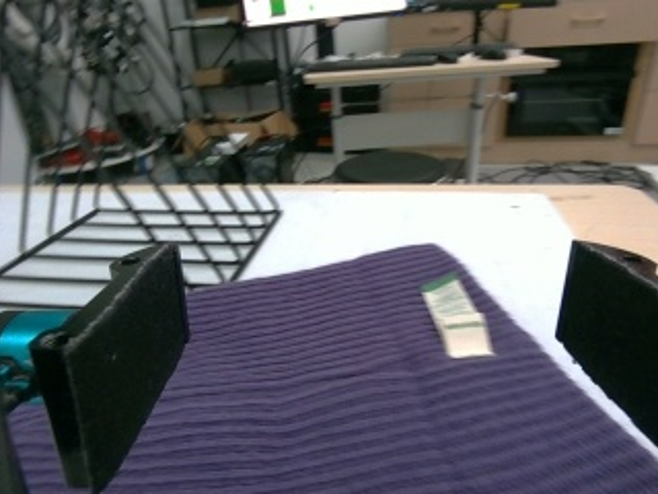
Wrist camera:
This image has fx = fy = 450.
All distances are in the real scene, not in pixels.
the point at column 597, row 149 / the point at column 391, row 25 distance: 51 in
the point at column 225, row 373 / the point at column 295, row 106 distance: 110 in
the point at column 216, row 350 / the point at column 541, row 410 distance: 6 in
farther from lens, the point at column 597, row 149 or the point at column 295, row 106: the point at column 295, row 106
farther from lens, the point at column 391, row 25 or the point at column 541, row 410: the point at column 391, row 25
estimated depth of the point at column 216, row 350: 8 in
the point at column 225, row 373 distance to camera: 8 in
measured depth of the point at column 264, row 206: 17 in
